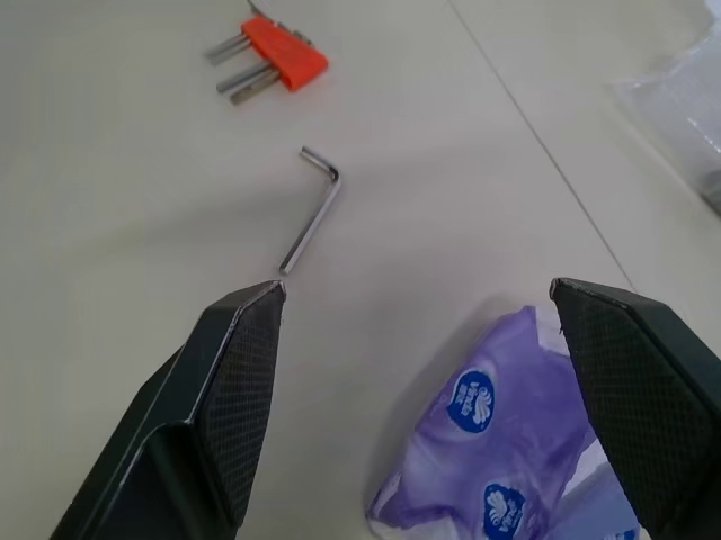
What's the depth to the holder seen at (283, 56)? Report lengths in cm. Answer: Roughly 26 centimetres
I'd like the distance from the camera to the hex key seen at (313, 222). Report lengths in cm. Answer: Roughly 23 centimetres
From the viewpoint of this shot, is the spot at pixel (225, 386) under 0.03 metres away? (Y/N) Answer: N
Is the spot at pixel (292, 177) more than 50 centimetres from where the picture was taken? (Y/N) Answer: N
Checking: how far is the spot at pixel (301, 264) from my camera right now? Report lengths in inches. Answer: Roughly 9 inches
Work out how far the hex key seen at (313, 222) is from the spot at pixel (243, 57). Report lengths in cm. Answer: Roughly 11 centimetres
